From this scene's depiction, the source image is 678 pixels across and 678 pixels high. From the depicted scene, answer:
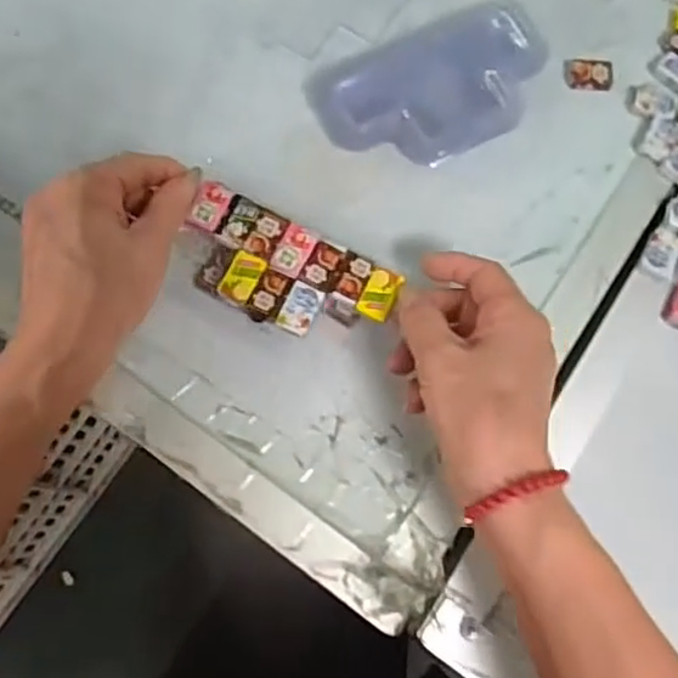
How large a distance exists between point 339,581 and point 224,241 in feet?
0.586

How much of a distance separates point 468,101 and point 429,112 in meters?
0.025

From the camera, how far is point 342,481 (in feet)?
1.253

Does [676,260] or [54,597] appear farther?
[54,597]

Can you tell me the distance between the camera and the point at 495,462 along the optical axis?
0.962 feet

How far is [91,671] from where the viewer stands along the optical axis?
1.122 m

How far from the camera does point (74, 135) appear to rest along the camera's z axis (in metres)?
0.431

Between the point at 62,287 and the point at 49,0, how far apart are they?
0.820 ft

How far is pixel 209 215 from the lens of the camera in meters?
0.378

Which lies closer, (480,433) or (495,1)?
(480,433)

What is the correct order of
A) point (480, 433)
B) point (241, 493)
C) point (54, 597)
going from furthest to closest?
point (54, 597) → point (241, 493) → point (480, 433)

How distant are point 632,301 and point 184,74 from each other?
297 mm

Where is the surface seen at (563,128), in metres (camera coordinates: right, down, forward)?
(0.135, -0.127, 0.436)

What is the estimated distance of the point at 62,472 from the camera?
0.880 meters

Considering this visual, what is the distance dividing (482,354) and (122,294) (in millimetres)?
159

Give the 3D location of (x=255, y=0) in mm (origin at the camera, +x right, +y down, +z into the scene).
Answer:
(-53, -214, 453)

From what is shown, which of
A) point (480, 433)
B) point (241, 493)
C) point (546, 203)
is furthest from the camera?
point (546, 203)

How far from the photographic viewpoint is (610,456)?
38.7cm

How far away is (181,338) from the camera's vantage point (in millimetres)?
382

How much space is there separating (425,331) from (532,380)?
0.052m

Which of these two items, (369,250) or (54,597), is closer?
(369,250)

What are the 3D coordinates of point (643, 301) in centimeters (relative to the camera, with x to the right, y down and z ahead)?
(16.9, -2.1, 40.6)

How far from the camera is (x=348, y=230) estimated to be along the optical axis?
412mm
